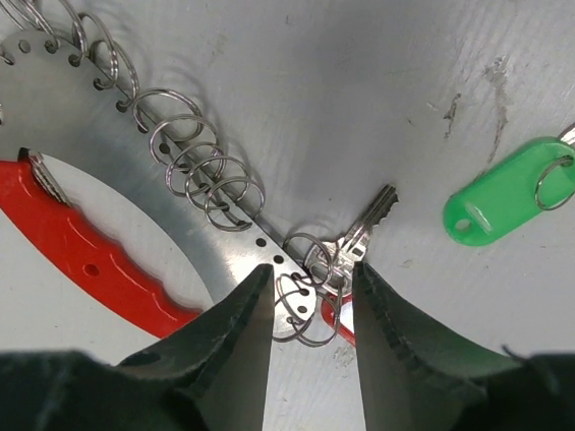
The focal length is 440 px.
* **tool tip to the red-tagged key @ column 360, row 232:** 2.9cm
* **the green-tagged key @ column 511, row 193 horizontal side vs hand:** right
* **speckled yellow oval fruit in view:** false
